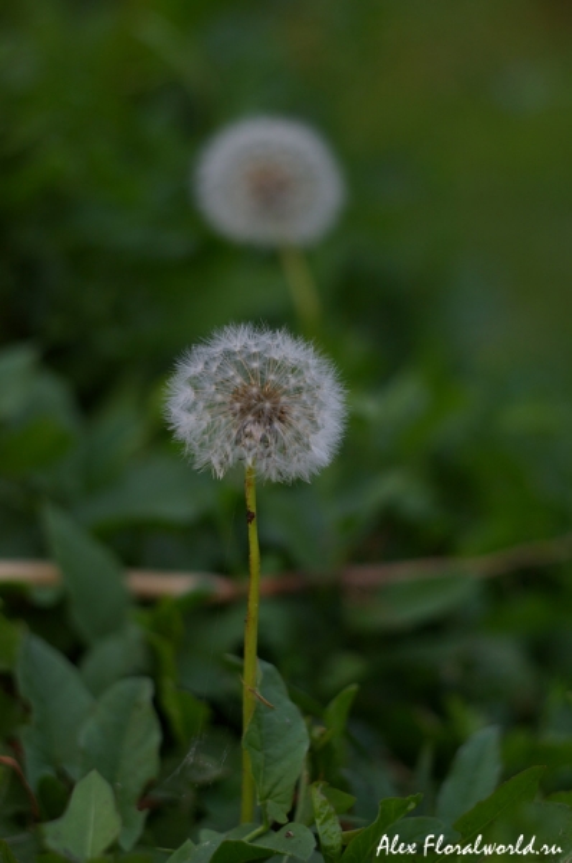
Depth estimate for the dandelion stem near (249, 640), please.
0.357 meters from the camera.
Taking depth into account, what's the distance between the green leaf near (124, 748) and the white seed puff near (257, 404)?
0.104 meters
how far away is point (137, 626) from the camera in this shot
Close to 0.471 meters.
